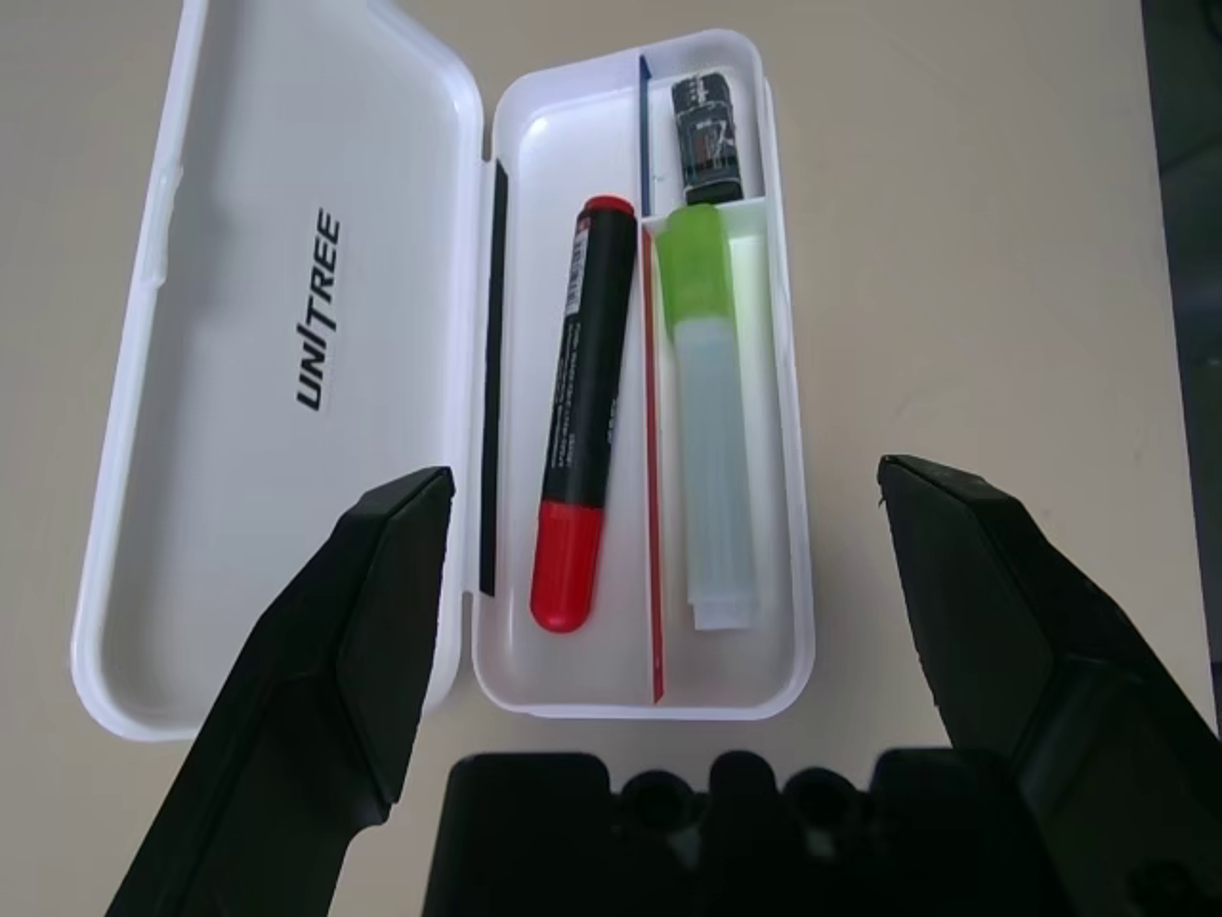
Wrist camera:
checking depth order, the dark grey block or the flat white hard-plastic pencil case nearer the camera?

Of the flat white hard-plastic pencil case and the dark grey block, the one nearer the lens is the flat white hard-plastic pencil case.

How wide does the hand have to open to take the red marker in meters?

For the red marker, the width is 0.017 meters.

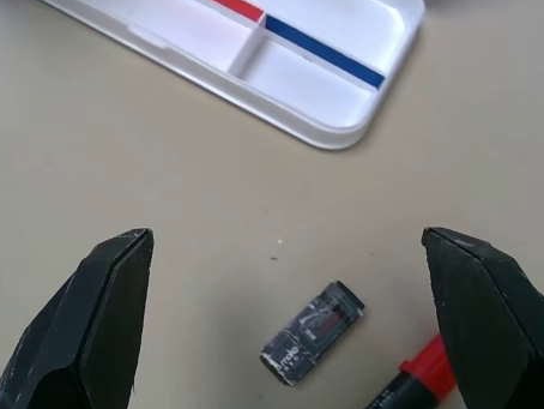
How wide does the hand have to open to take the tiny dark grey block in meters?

For the tiny dark grey block, the width is 0.018 meters.

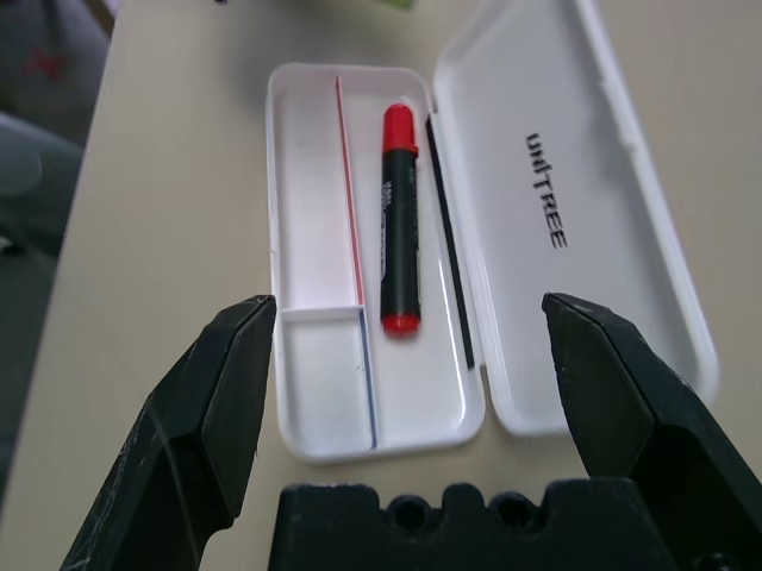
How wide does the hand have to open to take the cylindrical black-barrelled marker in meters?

For the cylindrical black-barrelled marker, the width is 0.017 meters.

